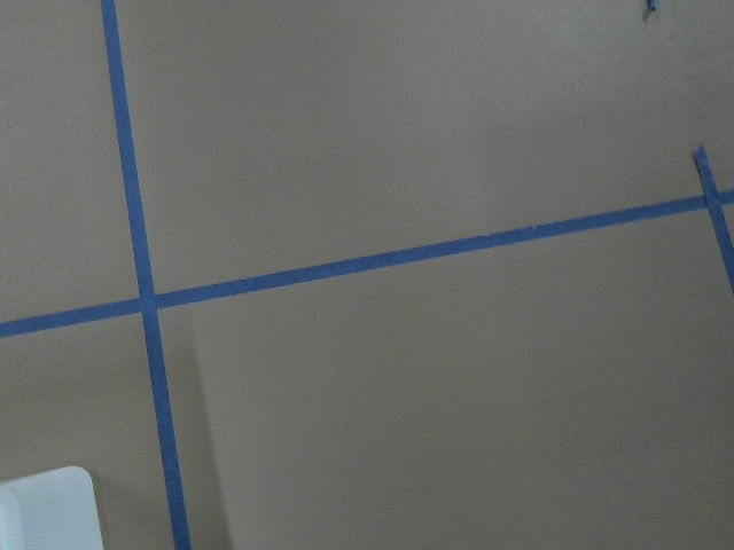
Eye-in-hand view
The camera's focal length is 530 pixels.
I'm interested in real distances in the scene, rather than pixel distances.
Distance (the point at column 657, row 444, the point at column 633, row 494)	37 mm
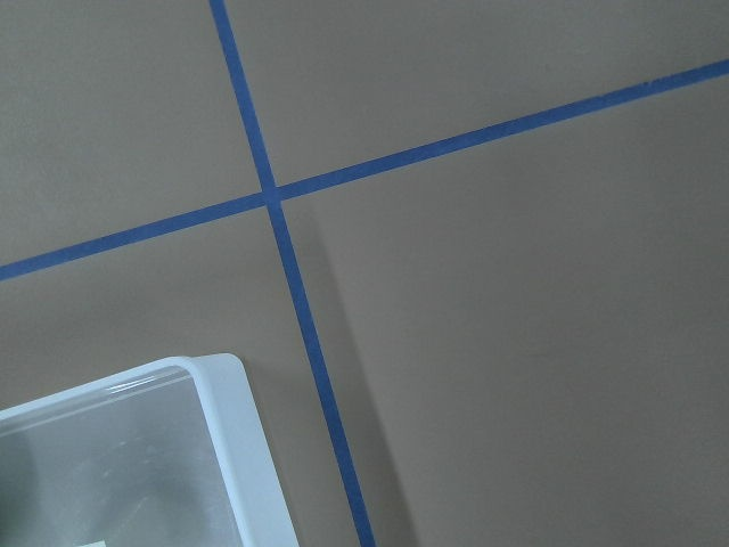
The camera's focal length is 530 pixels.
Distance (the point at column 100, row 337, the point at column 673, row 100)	422 mm
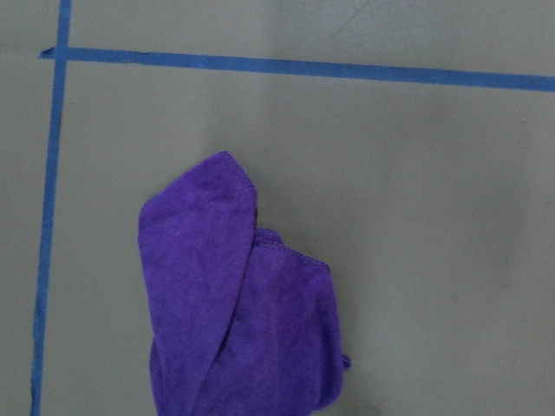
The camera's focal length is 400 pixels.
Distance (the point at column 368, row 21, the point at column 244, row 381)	250 mm
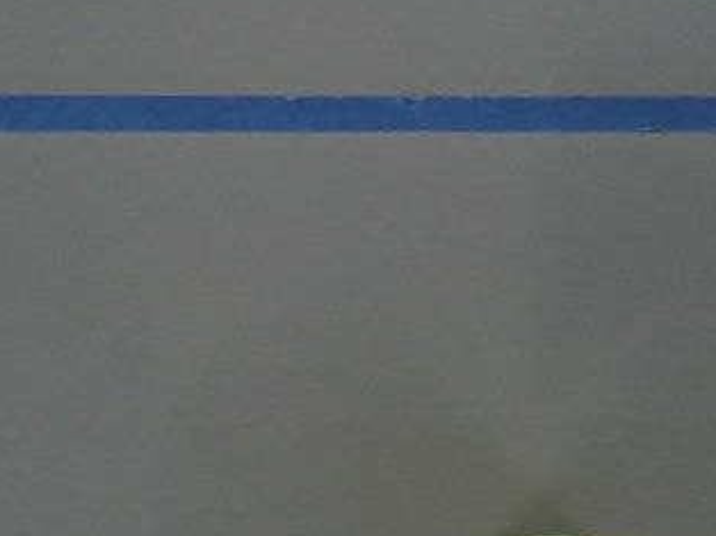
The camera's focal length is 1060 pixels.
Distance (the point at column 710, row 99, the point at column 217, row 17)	135 mm
